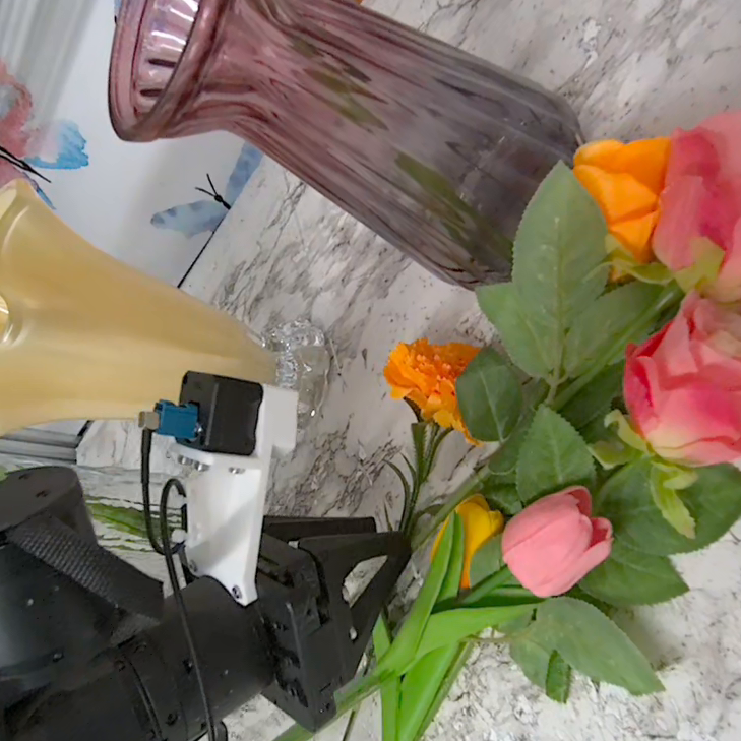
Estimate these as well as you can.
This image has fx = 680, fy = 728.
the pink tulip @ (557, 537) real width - 3.8 centimeters
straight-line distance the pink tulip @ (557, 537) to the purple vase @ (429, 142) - 16.7 centimeters
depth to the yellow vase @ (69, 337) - 36.7 centimeters
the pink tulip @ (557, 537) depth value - 27.7 centimeters
